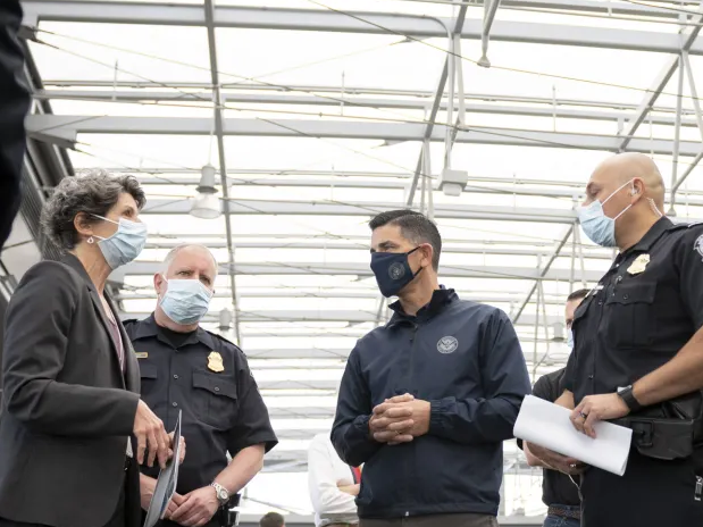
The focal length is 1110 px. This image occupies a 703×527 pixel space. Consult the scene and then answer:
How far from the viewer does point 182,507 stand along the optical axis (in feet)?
11.1

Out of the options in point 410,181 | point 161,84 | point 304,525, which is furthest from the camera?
point 304,525

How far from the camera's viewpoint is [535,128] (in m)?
12.9

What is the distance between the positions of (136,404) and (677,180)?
1074 centimetres

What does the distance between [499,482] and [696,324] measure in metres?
0.95

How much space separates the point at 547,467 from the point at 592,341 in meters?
1.70

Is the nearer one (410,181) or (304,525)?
(410,181)

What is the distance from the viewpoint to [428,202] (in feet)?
45.2

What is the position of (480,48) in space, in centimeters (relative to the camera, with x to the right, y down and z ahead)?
(127, -210, 1083)

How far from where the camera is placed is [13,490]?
288 cm

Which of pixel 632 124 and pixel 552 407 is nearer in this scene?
pixel 552 407

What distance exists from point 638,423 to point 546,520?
2.37m

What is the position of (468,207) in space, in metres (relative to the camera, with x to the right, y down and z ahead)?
(1.57, -0.75, 14.83)

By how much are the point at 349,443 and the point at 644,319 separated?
1.09 metres

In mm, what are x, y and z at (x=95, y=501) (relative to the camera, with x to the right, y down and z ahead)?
(-647, 608, 2903)

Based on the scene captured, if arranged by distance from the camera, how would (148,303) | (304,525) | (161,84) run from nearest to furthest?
(161,84) < (148,303) < (304,525)

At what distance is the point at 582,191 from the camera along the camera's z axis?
14049 mm

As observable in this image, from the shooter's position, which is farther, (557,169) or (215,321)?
(215,321)

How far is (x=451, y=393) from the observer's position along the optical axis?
3.58 metres

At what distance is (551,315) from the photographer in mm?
19455

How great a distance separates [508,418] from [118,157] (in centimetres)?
1117

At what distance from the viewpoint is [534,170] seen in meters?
14.0

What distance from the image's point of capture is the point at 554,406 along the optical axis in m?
3.01
